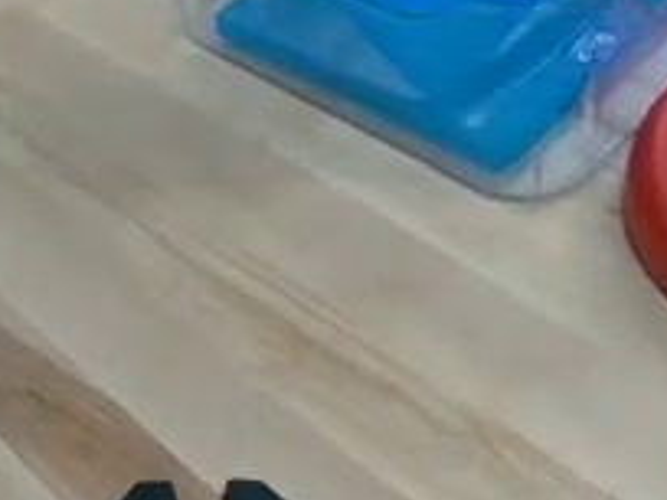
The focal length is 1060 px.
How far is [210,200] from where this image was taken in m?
0.48

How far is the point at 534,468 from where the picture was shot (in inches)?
14.92

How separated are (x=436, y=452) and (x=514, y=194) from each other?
122 mm

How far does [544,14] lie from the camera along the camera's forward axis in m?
0.48

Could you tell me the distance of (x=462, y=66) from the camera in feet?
1.55

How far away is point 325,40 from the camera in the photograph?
0.51 m

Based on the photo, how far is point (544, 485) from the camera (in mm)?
375

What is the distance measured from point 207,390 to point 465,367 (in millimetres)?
97

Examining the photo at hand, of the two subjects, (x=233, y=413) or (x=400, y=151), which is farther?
(x=400, y=151)

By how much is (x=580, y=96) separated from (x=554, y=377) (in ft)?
0.43

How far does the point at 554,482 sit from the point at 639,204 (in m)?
0.11

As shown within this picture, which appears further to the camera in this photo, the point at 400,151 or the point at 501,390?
the point at 400,151

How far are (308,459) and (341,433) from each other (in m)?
0.02

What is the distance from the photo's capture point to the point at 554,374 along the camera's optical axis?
40.2cm

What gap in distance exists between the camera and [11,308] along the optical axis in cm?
45.5

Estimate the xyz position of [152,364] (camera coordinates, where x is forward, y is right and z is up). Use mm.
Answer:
(425, -74, -46)

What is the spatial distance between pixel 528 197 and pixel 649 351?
0.08 metres

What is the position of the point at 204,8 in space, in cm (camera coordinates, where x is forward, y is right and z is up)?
(56.8, -7.0, 12.7)

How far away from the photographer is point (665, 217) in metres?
0.41

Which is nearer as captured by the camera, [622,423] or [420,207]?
[622,423]

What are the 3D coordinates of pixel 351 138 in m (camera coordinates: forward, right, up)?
(0.492, 0.005, 0.049)
